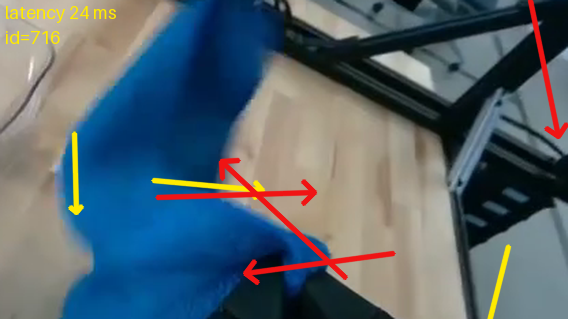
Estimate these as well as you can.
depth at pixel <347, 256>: 458 mm
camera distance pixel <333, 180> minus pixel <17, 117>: 150 mm
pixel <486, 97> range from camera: 640 mm
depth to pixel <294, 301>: 87 mm
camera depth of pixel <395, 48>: 605 mm
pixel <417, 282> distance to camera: 484 mm
